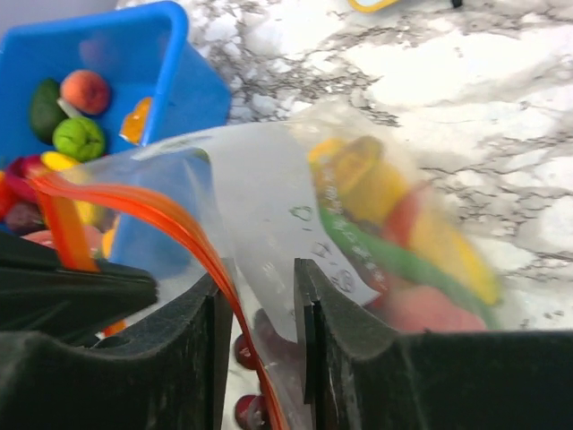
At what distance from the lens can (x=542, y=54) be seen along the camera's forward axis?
322 mm

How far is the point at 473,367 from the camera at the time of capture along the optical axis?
0.032m

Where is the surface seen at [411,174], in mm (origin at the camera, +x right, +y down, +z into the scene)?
(113, -37, 352)

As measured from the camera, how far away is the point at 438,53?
36.5cm

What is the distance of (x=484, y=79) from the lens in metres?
0.341

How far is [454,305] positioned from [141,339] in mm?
273

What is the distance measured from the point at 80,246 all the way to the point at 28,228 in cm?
43.4

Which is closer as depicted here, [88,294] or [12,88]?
[88,294]

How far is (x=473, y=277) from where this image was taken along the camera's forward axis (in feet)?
1.001

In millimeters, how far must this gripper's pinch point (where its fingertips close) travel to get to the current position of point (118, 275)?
73

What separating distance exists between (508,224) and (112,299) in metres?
0.293

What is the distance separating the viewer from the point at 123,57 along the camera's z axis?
502 millimetres

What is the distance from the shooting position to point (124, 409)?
0.052 metres

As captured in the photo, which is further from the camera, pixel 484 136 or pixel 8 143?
pixel 8 143

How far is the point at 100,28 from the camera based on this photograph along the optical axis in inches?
17.40

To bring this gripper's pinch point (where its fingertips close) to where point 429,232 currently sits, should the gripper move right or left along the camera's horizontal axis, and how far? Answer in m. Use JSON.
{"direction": "right", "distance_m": 0.126}

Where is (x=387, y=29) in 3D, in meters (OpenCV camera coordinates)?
(0.103, -0.190, 0.396)

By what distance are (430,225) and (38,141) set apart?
59.7cm

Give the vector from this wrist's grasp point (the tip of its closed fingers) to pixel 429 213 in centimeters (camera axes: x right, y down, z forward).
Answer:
(12.9, -2.0, 18.0)

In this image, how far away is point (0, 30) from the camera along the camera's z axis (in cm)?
57.1

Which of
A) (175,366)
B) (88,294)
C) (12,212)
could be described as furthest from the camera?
(12,212)

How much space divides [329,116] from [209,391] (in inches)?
13.64

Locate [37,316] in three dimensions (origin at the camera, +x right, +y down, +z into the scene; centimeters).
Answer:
(-10.6, 4.3, 16.1)

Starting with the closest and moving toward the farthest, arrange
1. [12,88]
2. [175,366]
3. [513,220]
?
[175,366], [513,220], [12,88]

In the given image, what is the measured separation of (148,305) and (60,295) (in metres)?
0.039

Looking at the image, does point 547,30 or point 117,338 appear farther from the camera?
point 547,30

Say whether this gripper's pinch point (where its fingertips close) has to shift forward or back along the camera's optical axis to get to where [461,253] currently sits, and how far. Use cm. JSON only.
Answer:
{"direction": "forward", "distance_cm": 16.4}
